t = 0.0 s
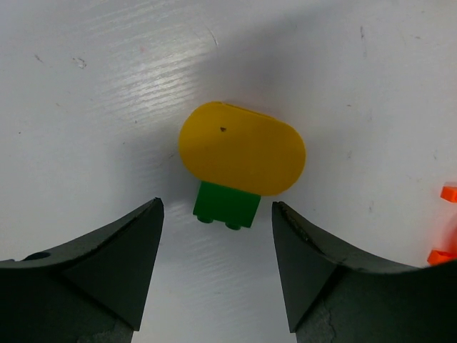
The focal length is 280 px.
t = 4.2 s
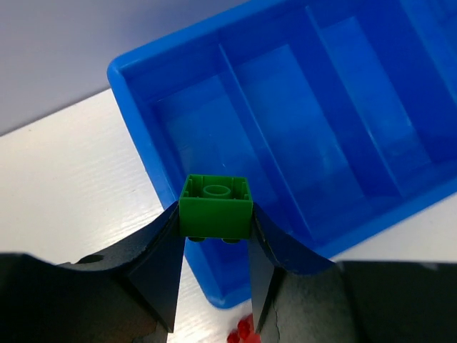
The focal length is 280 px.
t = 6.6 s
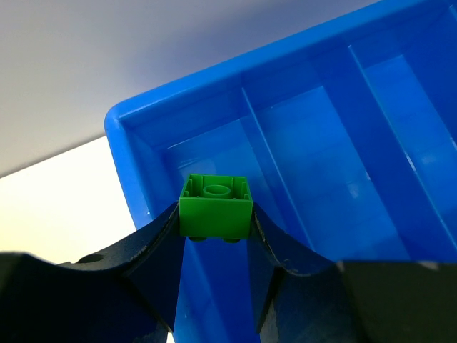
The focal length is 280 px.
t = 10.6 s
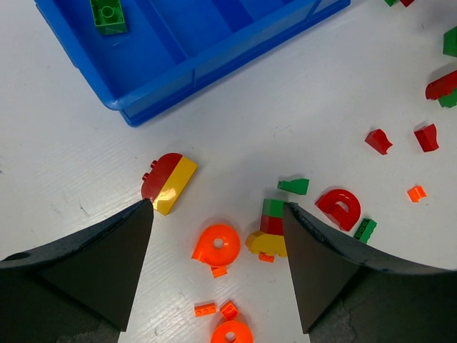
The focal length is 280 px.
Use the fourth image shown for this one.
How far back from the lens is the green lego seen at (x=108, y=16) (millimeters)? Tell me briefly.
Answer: About 316 mm from the camera.
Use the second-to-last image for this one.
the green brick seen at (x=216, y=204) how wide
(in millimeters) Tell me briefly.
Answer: That'd be about 32 mm.
